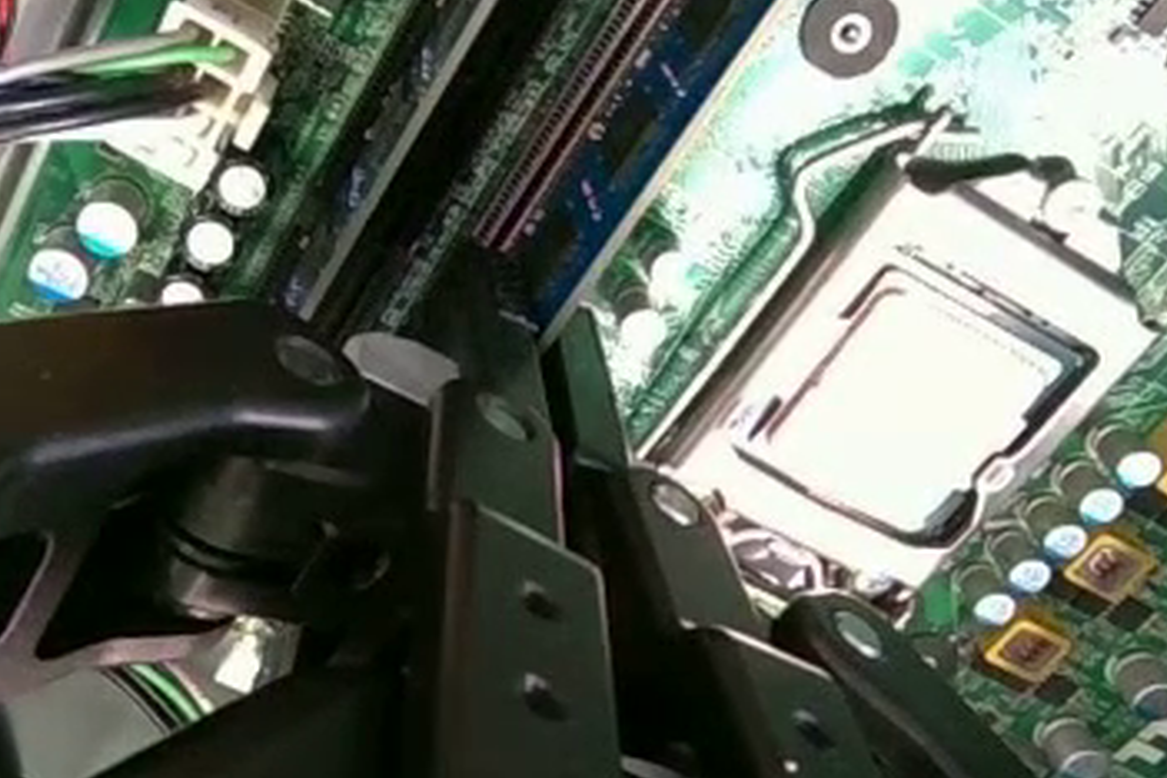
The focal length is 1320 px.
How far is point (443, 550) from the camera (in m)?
0.101
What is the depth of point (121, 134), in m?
0.136
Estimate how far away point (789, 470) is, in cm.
18.7
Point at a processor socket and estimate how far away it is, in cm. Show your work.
Pixel: (896, 390)
Opposite edges: (777, 534), (1038, 228)
Size in the image = √((1038 - 777)² + (534 - 228)²) = 402 px
Actual size ≈ 5.5 cm
Distance from the camera = focal length · actual size / size in the image = 1320 · 5.5 / 402 = 18.1 cm
